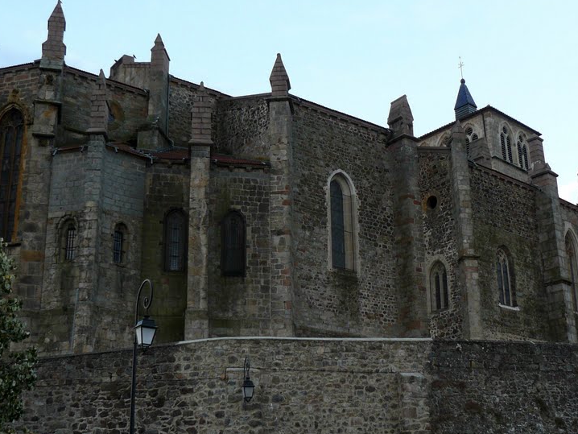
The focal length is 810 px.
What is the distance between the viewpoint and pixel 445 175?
31.3 metres

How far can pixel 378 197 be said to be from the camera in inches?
1212

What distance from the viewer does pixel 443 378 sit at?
1756cm

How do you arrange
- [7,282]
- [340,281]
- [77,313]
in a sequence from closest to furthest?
[7,282] < [77,313] < [340,281]

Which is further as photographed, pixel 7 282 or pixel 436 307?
pixel 436 307

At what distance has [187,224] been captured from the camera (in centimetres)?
2573

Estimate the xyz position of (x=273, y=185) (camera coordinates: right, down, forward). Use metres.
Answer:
(-0.52, -1.04, 26.81)

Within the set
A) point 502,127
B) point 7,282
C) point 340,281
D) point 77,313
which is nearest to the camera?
point 7,282

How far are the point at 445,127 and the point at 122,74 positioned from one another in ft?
97.3

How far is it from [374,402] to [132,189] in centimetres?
1176

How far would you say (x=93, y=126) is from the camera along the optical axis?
2482cm

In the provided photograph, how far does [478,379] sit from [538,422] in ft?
5.58

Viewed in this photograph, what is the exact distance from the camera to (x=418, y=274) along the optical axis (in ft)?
97.3

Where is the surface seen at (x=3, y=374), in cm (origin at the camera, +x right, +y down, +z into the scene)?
(-540, 297, 1539)

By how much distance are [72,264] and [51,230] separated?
4.26 feet

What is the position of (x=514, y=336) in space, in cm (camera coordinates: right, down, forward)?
(869, 463, 3146)

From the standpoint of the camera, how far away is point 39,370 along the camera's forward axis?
1760 centimetres

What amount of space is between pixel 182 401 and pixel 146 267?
8.81 metres

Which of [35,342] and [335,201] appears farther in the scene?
[335,201]

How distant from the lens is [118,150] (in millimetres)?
25401

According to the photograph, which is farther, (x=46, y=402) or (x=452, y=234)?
(x=452, y=234)

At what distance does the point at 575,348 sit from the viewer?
19.3m

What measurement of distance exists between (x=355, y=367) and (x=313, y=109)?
47.5 feet
